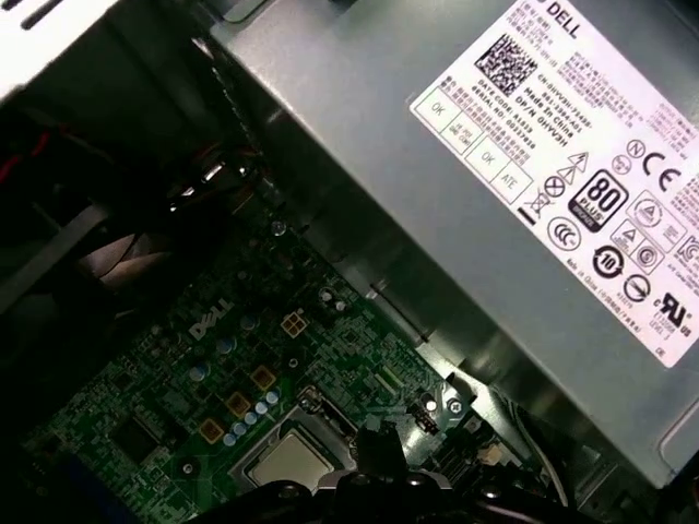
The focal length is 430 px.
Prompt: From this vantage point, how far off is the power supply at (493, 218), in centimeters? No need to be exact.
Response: 9

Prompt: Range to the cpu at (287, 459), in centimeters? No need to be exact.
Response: 22

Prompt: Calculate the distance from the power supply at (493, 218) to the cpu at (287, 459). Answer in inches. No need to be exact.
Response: 7

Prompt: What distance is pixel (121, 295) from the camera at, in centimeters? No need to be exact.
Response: 16

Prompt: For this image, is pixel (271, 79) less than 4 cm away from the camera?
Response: No.

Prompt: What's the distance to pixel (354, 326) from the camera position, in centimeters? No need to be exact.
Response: 23

